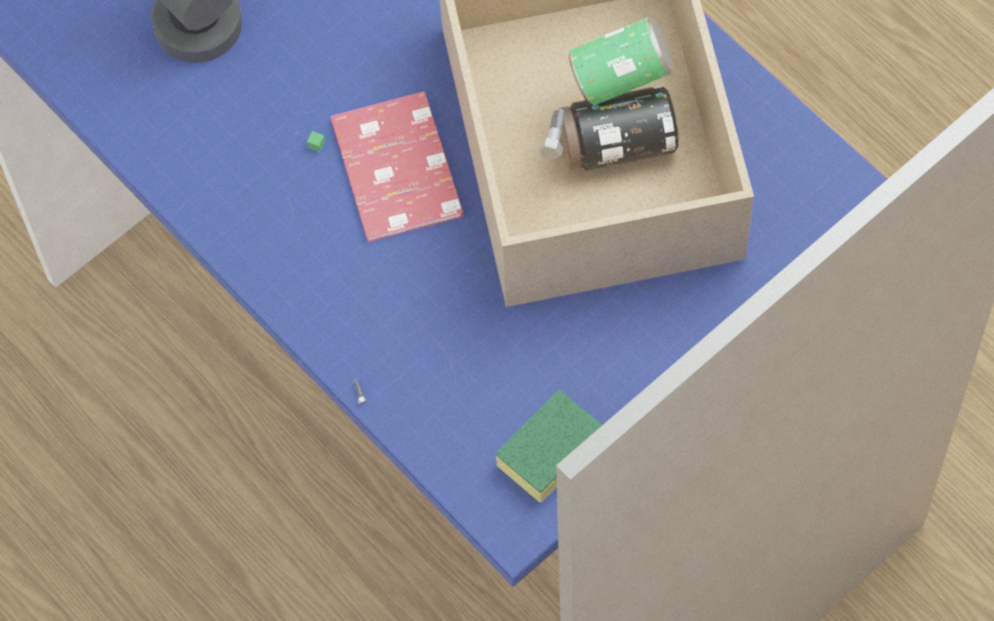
The actual distance between the jar at 620,130 and the block at 316,141 is close to 1.3 feet.
The camera sees the book at 396,167 at a depth of 11.6 feet.
Measured from the camera, the block at 316,141 is 11.6 feet away.
Along the camera's viewing axis, the sponge at 545,444 is 10.9 feet out.
The camera sees the jar at 620,130 at a depth of 11.3 feet.
